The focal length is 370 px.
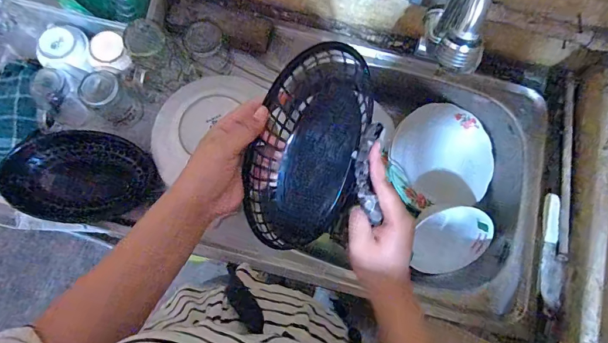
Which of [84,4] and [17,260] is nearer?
[84,4]

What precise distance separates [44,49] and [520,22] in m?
0.71

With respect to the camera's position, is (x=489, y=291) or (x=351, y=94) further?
(x=489, y=291)

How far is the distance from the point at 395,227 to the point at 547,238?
379mm

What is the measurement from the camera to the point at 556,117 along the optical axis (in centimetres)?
63.8

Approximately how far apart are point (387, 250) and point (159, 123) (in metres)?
0.40

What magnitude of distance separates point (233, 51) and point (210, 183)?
354 mm

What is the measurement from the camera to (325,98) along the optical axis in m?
0.34

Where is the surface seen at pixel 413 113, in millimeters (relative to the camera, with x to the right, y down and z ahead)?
(204, -108, 694)

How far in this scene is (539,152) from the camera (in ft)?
2.01

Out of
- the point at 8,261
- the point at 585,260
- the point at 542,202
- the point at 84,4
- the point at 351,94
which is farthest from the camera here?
the point at 8,261

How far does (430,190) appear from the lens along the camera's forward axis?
2.254 ft

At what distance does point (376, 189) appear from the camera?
358mm

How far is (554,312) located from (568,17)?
1.406 feet

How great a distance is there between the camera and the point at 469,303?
0.58m

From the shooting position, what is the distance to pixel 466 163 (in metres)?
0.72

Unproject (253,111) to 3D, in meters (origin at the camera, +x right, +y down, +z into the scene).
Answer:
(-0.048, -0.057, 0.355)

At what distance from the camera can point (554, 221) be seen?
1.930 feet

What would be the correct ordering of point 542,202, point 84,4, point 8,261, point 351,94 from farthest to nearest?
point 8,261 > point 542,202 > point 84,4 > point 351,94

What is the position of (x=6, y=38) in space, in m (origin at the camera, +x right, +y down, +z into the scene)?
(-0.474, -0.212, 0.590)

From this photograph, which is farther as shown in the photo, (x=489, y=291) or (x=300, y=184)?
(x=489, y=291)

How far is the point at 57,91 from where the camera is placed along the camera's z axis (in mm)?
560

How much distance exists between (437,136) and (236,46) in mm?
405
